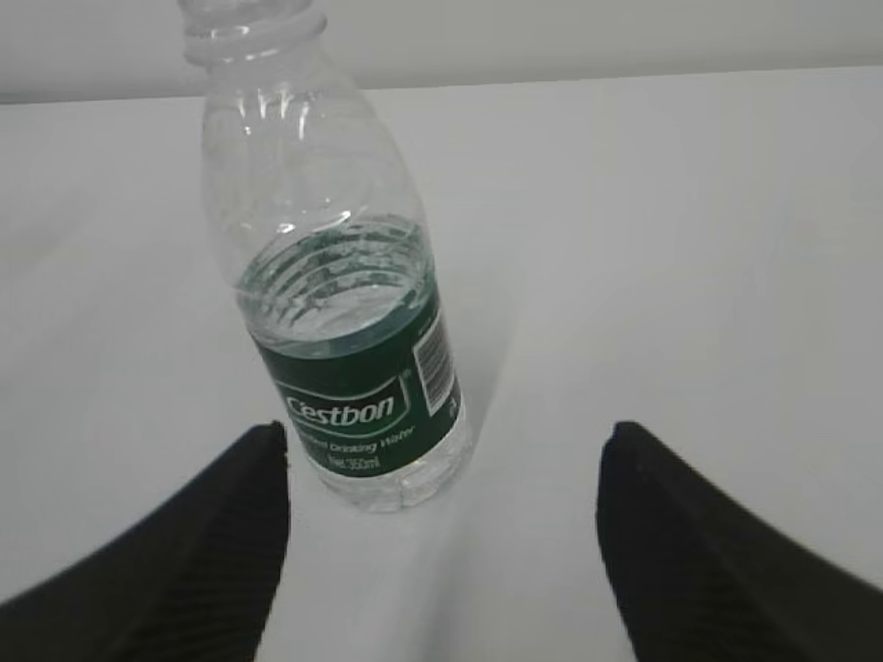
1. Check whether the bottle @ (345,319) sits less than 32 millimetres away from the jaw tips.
nope
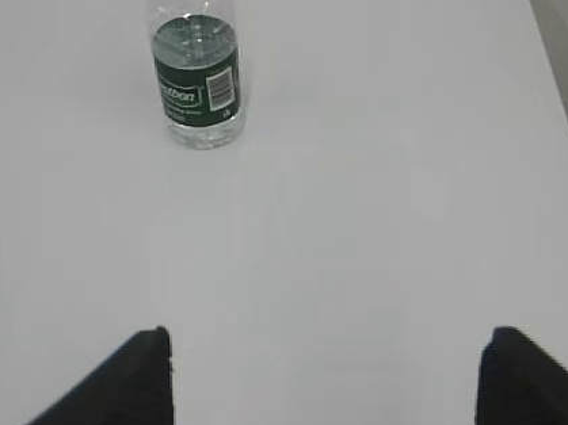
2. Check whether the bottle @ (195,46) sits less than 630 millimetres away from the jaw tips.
yep
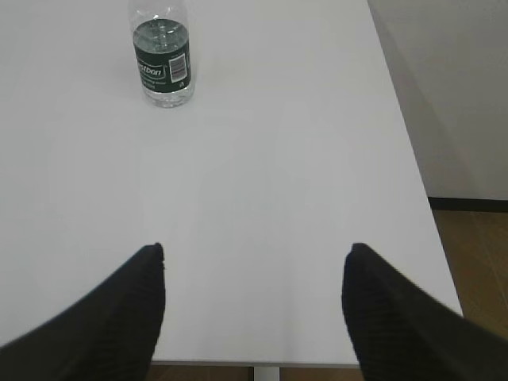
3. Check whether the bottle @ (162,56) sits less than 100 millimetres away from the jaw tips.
nope
